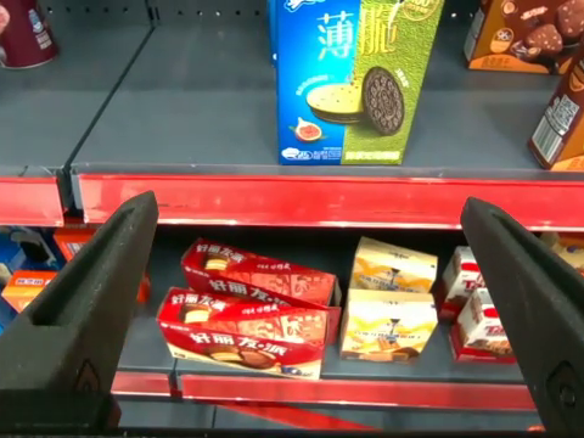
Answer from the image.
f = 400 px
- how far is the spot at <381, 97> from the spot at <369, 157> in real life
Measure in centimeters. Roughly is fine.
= 5
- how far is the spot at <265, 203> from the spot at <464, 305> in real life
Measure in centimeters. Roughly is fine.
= 46
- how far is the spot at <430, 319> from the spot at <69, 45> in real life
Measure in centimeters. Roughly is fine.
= 56
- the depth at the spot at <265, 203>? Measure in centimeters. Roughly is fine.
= 31
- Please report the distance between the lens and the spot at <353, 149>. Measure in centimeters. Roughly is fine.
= 30
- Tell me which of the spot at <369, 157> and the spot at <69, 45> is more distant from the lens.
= spot at <69, 45>
